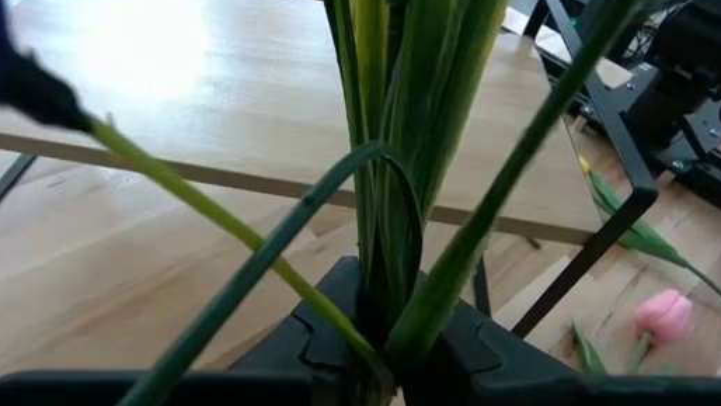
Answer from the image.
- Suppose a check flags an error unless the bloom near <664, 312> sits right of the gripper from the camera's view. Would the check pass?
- yes
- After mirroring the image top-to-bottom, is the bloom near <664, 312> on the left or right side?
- right
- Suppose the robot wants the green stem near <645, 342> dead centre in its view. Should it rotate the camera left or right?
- right
